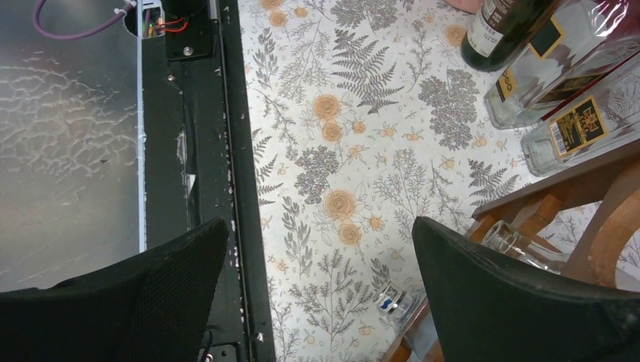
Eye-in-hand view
Suppose the photo fades out column by column, beginning on the right. Is the bottle at x=587, y=38 gone before the middle of the picture?
Answer:
Yes
Does the white barcode label at x=558, y=139 come after or before the image centre in a right-to-left scan?
Answer:
Before
Cutting away the image from the bottom up, is the white barcode label at x=558, y=139 gone before the bottle at x=587, y=38?
Answer:
Yes
